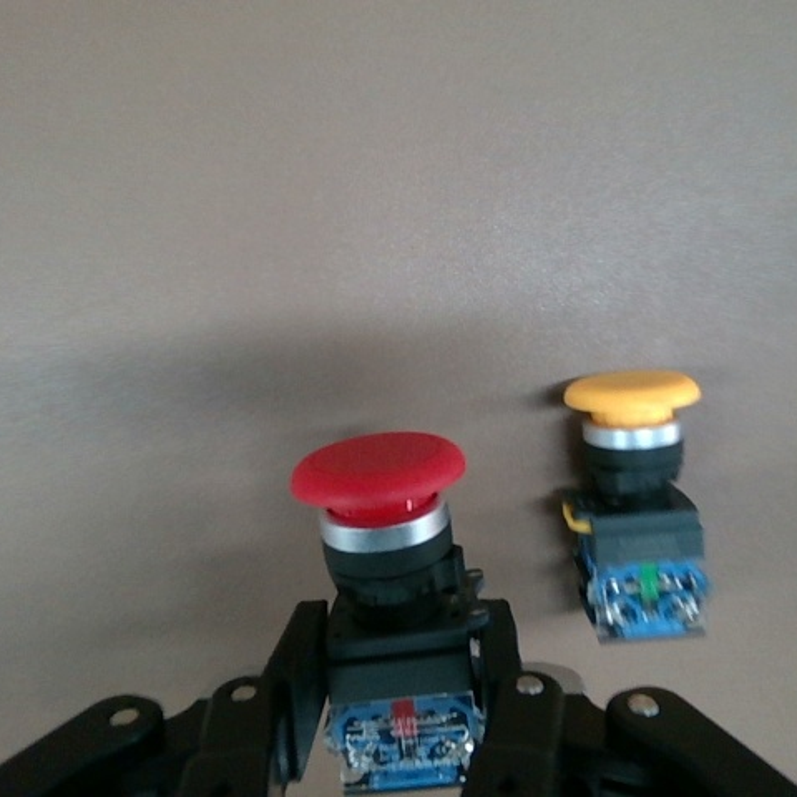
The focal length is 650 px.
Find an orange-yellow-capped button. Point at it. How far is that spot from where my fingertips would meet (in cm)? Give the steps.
Where the fingertips would meet: at (401, 635), depth ≈ 16.4 cm
Orange-yellow-capped button: at (633, 500), depth ≈ 18.4 cm
Forward = object depth − fingertip depth = 18.4 − 16.4 = 2.0 cm
Right of the fingertips ≈ 6.5 cm
Down from the fingertips ≈ -3.1 cm
Distance = √(forward² + right² + down²) = √(2.0² + 6.5² + (-3.1)²) = 7.5 cm
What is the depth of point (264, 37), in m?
0.195
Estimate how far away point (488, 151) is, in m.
0.198
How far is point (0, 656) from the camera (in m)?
0.223
